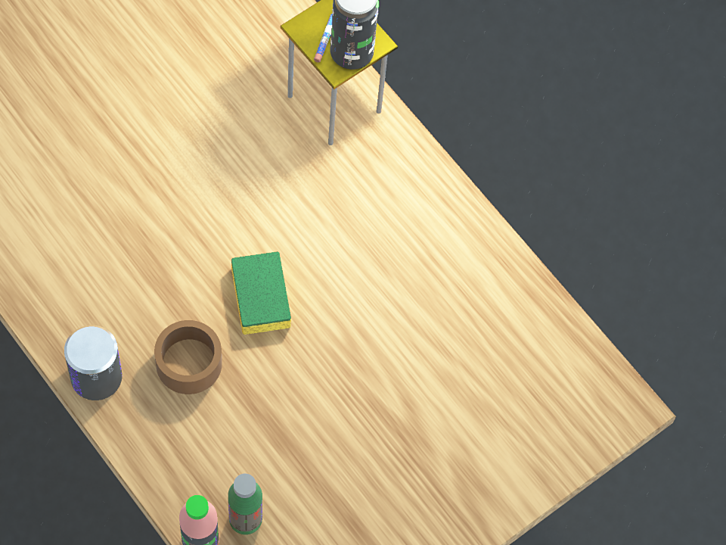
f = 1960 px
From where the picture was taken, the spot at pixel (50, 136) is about 2.99 m away.
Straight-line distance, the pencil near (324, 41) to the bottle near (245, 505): 0.69 m.
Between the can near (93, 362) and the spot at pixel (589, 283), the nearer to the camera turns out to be the can near (93, 362).
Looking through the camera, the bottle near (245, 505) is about 2.64 m away.
